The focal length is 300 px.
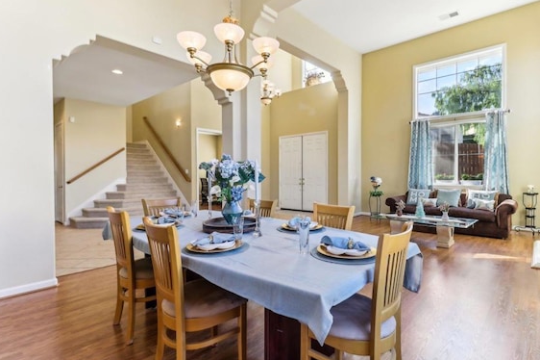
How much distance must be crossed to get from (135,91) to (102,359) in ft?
19.2

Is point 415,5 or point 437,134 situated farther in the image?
point 437,134

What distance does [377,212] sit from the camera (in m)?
7.47

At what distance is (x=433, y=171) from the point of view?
6.68 metres

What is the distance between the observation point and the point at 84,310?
2.58 meters

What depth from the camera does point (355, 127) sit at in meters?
7.57

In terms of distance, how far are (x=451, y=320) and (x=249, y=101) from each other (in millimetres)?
3886

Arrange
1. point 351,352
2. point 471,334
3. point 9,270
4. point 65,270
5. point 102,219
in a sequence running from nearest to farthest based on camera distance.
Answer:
1. point 351,352
2. point 471,334
3. point 9,270
4. point 65,270
5. point 102,219

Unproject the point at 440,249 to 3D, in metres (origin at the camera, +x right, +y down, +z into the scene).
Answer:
(2.57, 1.05, 4.39)

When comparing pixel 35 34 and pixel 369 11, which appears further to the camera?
pixel 369 11

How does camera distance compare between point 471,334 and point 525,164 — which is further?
point 525,164

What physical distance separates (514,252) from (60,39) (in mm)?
6224

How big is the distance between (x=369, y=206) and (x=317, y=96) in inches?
133

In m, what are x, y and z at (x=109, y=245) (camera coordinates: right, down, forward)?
(-2.58, 1.06, 4.85)

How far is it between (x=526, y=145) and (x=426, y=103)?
83.1 inches

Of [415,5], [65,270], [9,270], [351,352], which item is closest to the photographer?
[351,352]

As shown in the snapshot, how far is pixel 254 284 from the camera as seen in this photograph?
1339 millimetres

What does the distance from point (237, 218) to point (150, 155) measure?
7942mm

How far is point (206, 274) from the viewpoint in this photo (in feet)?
5.08

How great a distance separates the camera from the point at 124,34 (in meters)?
3.57

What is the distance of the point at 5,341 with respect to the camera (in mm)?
2129

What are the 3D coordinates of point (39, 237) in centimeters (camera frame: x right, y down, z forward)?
(-230, 57, 304)

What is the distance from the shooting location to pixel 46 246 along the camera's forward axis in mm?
3091
